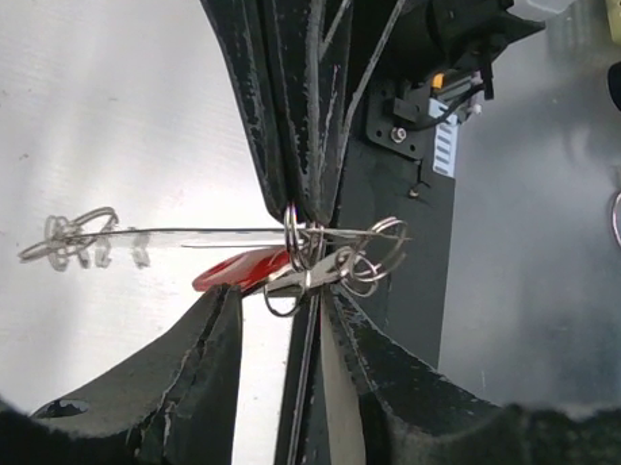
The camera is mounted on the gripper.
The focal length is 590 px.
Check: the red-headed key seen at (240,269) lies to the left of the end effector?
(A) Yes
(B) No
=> A
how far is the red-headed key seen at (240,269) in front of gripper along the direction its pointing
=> 9 millimeters.
